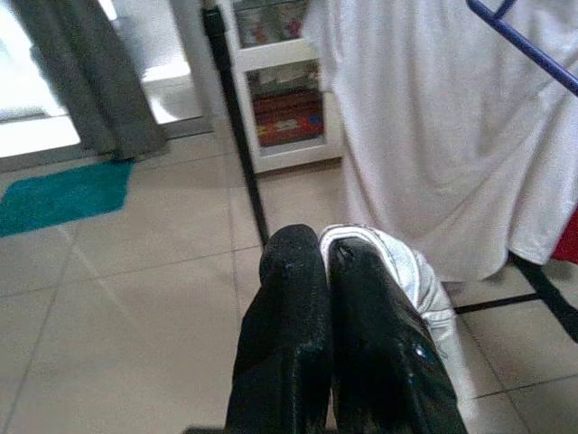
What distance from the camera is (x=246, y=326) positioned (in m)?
0.07

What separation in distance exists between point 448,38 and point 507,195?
0.27 meters

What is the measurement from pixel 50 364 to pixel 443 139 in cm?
100.6

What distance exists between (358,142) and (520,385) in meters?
0.62

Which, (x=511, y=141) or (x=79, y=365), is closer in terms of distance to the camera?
(x=511, y=141)

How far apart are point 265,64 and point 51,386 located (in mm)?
970

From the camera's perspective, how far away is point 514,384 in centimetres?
78.0

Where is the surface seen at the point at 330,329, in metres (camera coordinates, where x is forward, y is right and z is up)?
(0.065, 0.006, -0.020)

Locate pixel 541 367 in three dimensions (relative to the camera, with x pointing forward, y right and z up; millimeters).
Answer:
(797, 536, -328)

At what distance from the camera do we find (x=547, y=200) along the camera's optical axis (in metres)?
0.61

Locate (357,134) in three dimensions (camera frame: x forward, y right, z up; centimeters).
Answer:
(66.3, 11.4, 14.7)

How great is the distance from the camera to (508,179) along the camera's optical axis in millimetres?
571

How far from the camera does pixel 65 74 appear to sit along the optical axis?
3.613 ft

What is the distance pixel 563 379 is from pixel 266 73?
1.06 metres

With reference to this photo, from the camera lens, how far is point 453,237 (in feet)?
2.32

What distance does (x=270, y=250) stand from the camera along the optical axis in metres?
0.08

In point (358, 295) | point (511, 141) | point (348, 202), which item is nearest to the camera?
point (358, 295)

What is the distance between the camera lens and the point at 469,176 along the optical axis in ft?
1.97

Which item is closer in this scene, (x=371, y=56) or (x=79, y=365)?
(x=371, y=56)

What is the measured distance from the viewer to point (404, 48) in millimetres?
521

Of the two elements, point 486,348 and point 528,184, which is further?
point 486,348

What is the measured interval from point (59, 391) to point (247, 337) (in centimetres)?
102.3

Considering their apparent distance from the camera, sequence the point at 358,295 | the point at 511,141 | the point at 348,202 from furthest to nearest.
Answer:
the point at 348,202 > the point at 511,141 > the point at 358,295
